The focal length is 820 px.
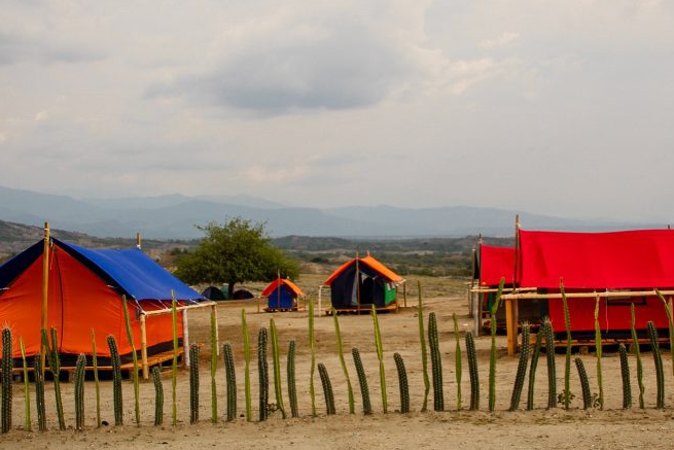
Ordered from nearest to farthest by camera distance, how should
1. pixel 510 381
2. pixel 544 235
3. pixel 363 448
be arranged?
pixel 363 448
pixel 510 381
pixel 544 235

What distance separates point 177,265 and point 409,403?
4015 cm

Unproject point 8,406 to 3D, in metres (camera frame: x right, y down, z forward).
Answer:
(-3.99, 2.21, 10.23)

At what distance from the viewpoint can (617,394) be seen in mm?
11438

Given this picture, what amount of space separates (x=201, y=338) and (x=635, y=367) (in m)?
12.2

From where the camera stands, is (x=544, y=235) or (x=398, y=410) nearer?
(x=398, y=410)

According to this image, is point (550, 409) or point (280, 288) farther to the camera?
point (280, 288)

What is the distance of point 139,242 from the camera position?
18910 millimetres

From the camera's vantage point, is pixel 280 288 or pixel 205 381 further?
pixel 280 288

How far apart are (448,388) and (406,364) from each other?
3.24 metres

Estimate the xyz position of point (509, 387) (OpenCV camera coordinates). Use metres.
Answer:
(2.59, 2.43, 12.26)

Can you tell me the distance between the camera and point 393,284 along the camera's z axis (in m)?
32.7

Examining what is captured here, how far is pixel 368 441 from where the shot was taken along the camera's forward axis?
8892mm

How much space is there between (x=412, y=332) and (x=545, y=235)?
521cm

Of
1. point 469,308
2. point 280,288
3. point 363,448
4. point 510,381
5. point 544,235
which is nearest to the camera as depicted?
point 363,448

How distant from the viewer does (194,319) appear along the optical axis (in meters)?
29.7

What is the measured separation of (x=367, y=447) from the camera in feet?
28.4

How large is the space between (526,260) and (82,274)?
30.6ft

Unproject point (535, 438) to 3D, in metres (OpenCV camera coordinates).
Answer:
(2.11, 2.26, 8.70)

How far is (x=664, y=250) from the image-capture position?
1767 cm

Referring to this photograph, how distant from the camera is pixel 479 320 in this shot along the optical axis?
2284cm

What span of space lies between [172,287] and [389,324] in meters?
9.66

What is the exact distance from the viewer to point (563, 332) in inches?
697
